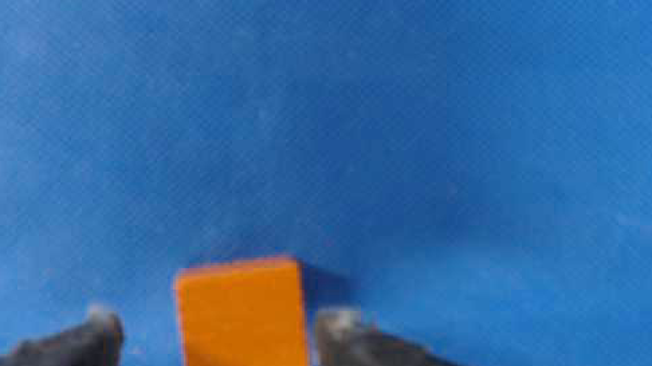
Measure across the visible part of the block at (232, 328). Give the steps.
True size ~ 2.5 cm
Edges: (181, 335), (305, 320)
Size in pixels = sqrt((305 - 181)**2 + (335 - 320)**2) = 125 px
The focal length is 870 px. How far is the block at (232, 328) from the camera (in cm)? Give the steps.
Distance from the camera = focal length * true size / size in pixels = 870 * 2.5 / 125 = 17.4 cm
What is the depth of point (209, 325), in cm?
17.6
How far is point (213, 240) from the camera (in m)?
0.20
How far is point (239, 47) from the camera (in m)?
0.20
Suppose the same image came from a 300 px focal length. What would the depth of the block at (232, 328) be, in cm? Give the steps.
Distance from the camera = focal length * true size / size in pixels = 300 * 2.5 / 125 = 6.0 cm
